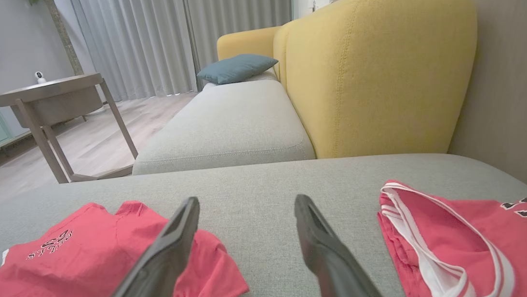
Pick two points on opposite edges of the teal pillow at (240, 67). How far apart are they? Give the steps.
Physical span ≈ 52.0 cm
Edges: (204, 79), (272, 58)
Span in pixels = √((272 − 204)² + (79 − 58)²) = 71 px
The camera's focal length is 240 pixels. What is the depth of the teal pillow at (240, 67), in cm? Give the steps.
Distance = focal length × physical span / span in pixels = 240 × 52.0 / 71 = 175.8 cm
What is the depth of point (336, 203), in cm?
34.8
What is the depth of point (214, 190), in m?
0.419
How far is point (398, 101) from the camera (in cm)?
51.6
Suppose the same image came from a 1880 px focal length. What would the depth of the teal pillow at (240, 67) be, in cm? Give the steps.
Distance = focal length × physical span / span in pixels = 1880 × 52.0 / 71 = 1376.9 cm
